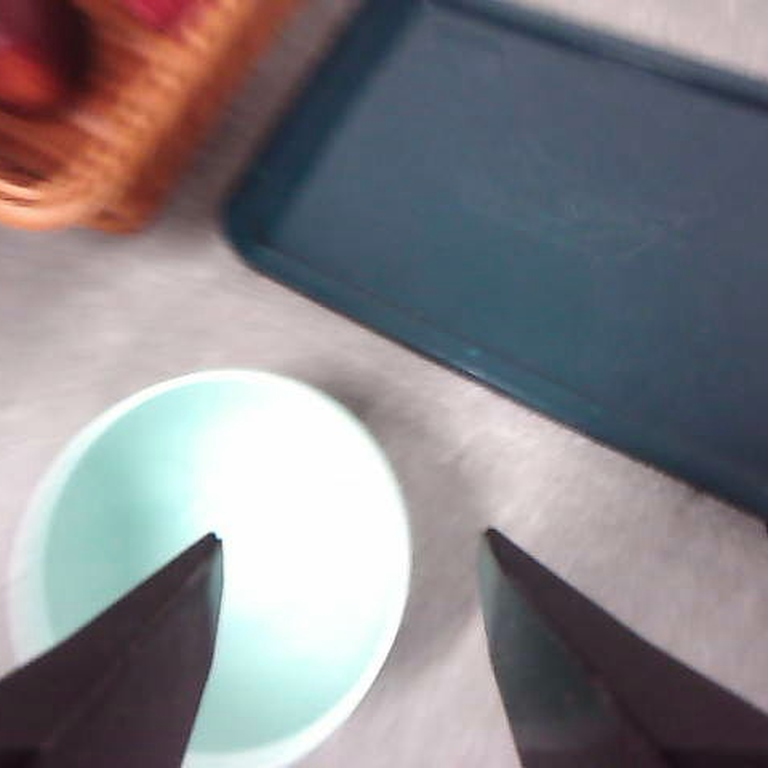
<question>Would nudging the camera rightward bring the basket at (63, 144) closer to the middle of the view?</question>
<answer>no</answer>
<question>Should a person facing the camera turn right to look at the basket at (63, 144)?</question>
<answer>yes</answer>
